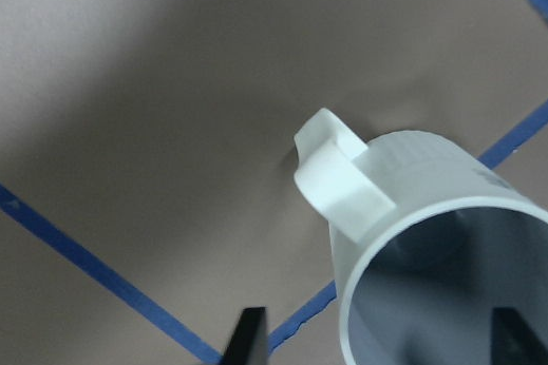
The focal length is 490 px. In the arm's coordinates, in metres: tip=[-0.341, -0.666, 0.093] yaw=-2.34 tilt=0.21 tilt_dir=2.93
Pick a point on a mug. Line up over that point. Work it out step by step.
Mug: at (437, 243)
Going straight down, the gripper lands at: (341, 212)
Offset right in the picture: about 0.048 m
Offset up in the picture: about -0.014 m
Picture right, in the arm's axes = (cos(yaw), sin(yaw)) = (cos(-2.34), sin(-2.34)) = (-0.696, -0.718)
Picture up, in the arm's axes = (-sin(yaw), cos(yaw)) = (0.718, -0.696)
Move = offset right * picture right + offset up * picture up = 0.048 * (-0.696, -0.718) + (-0.014) * (0.718, -0.696) = (-0.043, -0.025) m
Goal = tip + move = (-0.341, -0.666) + (-0.043, -0.025) = (-0.384, -0.691) m
Distance to move = sqrt((-0.043)^2 + (-0.025)^2) = 0.050 m
Lined up before moving (within 0.02 m)? 0.050 >= 0.02, so no
